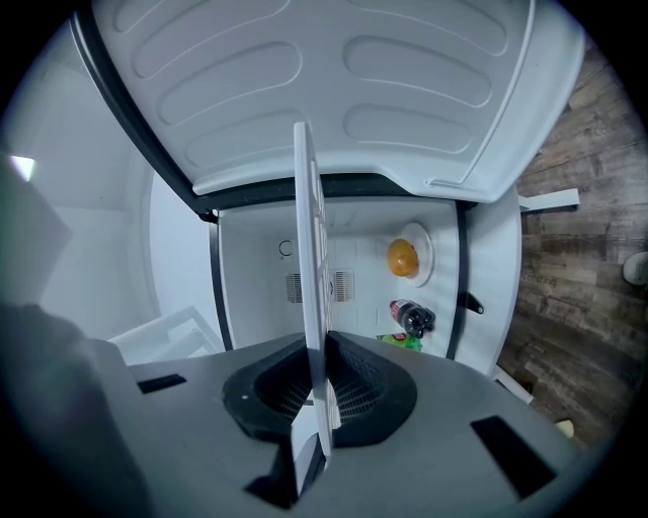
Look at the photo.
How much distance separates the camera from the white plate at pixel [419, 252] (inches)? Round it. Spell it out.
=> twelve inches
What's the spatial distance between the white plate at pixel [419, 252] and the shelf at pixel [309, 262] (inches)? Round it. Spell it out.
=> twelve inches
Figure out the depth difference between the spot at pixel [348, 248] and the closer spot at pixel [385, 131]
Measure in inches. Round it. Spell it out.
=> twelve inches
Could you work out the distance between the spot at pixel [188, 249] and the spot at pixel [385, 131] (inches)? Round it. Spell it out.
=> forty-six inches
